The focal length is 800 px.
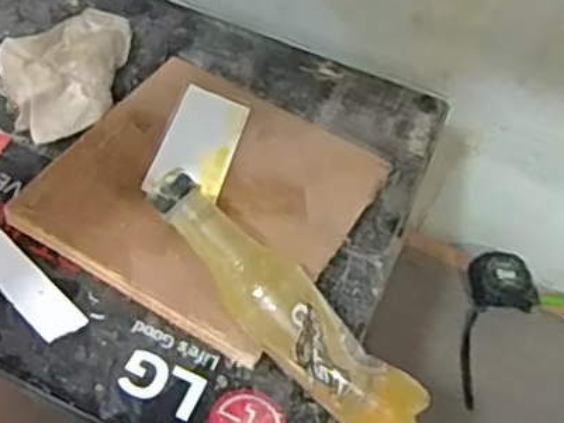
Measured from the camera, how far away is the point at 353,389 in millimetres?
484

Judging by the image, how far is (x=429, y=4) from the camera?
83.4 centimetres

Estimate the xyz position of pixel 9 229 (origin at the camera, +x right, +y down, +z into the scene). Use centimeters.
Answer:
(-20.2, 1.4, 57.0)

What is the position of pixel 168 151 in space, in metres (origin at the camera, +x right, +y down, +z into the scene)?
(-0.091, -0.047, 0.620)

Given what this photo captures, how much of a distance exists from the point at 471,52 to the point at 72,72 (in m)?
0.415

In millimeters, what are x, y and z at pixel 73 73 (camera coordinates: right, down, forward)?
(-168, -110, 623)

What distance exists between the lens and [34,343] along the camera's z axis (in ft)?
1.685

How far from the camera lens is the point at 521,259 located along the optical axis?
3.276ft

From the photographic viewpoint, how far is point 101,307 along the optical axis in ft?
1.780

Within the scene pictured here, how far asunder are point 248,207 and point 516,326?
46.3cm

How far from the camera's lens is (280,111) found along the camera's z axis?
2.241 feet

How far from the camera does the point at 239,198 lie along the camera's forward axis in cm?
60.5

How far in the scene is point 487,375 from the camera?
2.955 feet

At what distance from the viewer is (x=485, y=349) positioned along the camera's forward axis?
92.1 cm

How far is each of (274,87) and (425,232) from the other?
1.275 ft

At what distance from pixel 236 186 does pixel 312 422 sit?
0.612 ft

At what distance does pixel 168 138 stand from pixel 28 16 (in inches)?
8.68
